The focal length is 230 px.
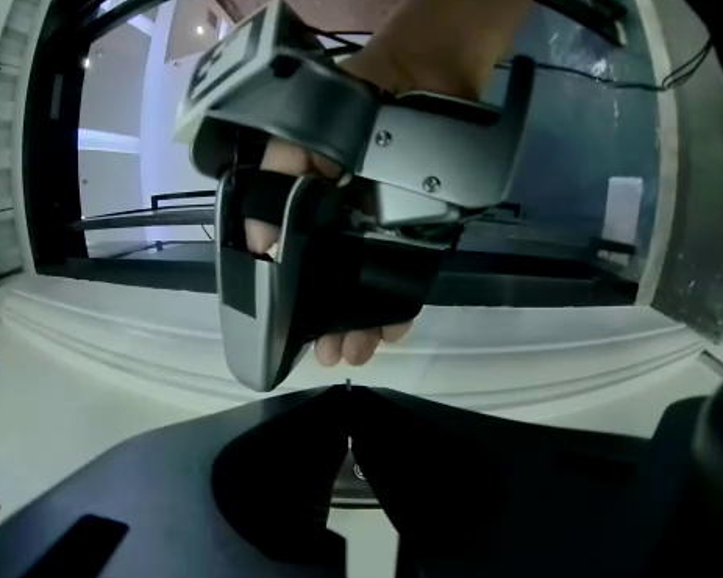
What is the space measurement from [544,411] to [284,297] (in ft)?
1.13

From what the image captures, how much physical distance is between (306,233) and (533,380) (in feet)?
1.16

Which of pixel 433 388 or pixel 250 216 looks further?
pixel 433 388

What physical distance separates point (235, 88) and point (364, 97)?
60mm

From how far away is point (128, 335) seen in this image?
0.919 feet

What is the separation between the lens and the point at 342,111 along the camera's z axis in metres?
0.08

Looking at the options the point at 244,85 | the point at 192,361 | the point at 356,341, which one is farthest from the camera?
the point at 192,361

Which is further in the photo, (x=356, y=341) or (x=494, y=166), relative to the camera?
(x=356, y=341)

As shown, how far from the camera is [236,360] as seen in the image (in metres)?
0.11

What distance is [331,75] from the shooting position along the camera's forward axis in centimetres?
7.6

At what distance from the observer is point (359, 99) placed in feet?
0.27

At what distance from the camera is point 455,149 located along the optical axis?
3.43 inches

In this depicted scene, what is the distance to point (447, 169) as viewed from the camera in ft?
0.30

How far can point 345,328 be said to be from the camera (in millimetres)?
129

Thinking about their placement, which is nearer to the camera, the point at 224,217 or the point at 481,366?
the point at 224,217

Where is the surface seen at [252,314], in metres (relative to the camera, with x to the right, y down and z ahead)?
(-0.050, 0.012, 0.102)

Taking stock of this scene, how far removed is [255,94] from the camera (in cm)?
7.9

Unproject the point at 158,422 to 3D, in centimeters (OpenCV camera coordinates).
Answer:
(-23.9, 16.7, 20.5)

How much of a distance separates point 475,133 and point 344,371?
274 millimetres

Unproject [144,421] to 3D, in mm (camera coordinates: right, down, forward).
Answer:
(-259, 168, 200)

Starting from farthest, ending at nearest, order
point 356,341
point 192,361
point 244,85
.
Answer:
1. point 192,361
2. point 356,341
3. point 244,85

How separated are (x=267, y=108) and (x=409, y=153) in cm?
6.5

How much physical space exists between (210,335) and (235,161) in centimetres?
29.8
